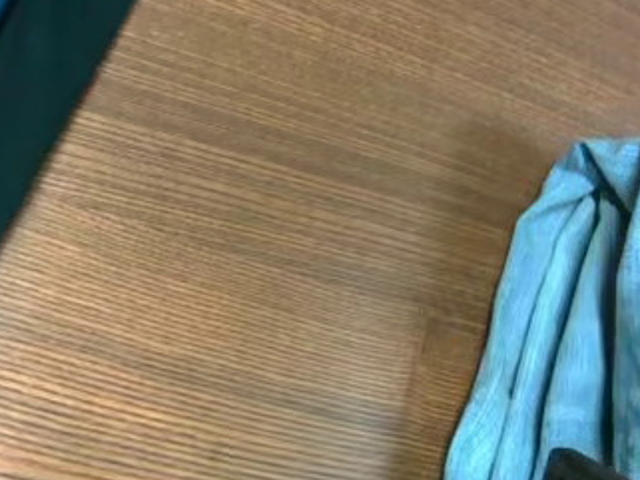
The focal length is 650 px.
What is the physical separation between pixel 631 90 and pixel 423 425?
206mm

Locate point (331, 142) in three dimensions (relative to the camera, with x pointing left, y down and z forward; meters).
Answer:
(-0.004, -0.040, 0.272)

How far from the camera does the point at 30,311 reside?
211 mm

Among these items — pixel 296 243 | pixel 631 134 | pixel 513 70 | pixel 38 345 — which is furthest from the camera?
pixel 631 134

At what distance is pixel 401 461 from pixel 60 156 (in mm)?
179

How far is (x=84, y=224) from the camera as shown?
0.731 ft

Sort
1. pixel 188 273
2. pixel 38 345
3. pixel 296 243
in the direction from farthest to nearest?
pixel 296 243
pixel 188 273
pixel 38 345

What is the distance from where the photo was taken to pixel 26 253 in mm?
213

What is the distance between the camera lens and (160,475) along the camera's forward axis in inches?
8.78

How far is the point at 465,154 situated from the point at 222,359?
144mm

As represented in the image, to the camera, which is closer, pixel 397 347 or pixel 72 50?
pixel 72 50

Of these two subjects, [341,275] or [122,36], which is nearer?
[122,36]

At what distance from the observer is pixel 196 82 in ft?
0.82

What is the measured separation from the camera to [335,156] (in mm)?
272

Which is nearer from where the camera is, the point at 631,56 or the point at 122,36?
the point at 122,36

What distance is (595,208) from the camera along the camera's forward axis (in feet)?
0.97

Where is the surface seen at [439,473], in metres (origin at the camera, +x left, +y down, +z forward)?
(-0.048, 0.096, 0.273)

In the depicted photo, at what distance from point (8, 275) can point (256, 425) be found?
10.5 centimetres

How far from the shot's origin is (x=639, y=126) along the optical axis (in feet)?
1.16

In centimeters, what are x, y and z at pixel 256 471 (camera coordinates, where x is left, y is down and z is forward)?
(2.4, 8.6, 23.9)

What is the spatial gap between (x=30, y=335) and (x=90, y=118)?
3.19 inches

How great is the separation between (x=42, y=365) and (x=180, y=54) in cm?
12.8

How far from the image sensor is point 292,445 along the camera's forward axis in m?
0.25
